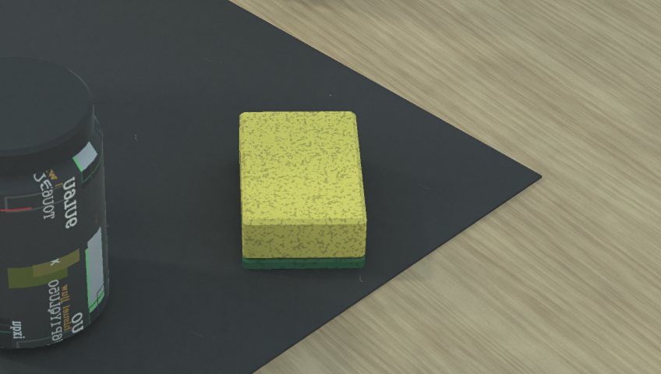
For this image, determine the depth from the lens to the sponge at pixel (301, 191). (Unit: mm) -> 1013 mm
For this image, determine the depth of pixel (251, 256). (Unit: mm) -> 1006 mm
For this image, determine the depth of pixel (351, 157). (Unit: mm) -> 1035 mm
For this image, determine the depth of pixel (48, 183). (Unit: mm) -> 906 mm
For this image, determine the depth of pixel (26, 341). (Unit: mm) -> 953 mm
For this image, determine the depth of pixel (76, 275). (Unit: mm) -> 945 mm
